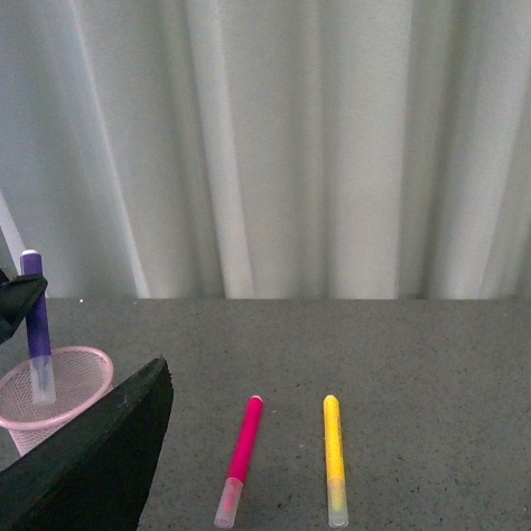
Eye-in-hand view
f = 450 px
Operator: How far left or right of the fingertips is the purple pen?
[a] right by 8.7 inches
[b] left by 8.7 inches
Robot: b
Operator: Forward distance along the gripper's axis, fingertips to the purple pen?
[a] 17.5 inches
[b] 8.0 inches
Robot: b
